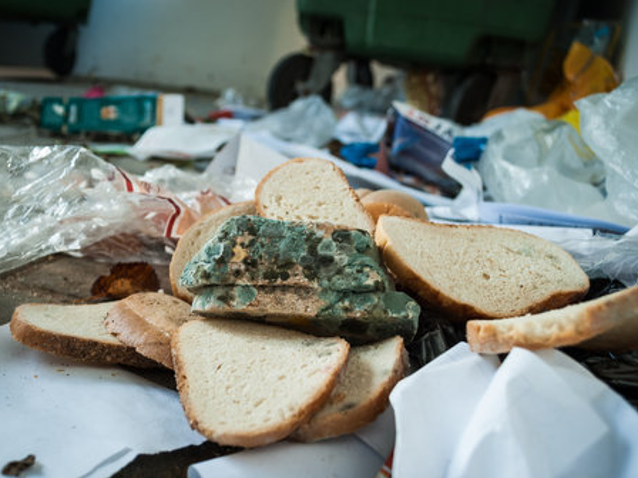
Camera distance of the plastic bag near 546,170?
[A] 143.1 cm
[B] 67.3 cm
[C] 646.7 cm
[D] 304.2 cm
B
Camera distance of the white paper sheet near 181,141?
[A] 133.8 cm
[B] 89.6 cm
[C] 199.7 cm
B
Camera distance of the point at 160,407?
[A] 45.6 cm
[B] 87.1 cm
A
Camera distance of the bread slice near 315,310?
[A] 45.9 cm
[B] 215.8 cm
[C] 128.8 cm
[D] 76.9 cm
A
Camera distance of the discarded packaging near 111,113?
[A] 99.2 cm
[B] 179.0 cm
A
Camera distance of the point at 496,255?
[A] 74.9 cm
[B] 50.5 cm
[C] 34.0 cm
B
